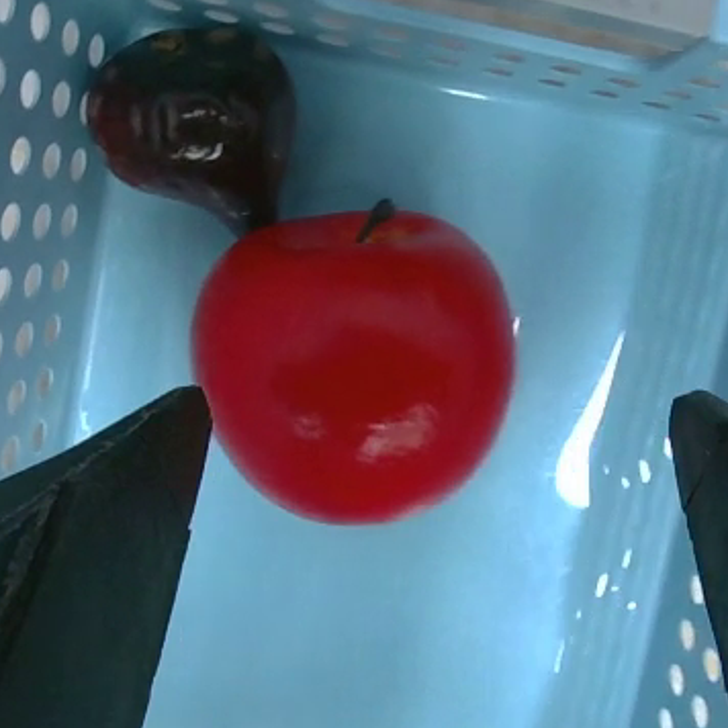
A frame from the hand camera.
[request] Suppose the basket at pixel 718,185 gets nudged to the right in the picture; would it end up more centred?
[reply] no
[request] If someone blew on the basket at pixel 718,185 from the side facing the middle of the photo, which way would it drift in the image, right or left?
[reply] right
